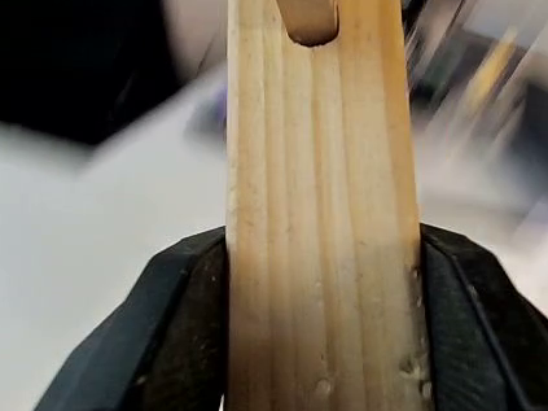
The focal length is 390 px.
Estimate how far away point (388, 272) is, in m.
0.081
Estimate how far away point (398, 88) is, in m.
0.091
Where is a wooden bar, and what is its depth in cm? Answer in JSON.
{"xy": [331, 403], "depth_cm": 7.7}
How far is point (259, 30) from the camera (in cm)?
9.5
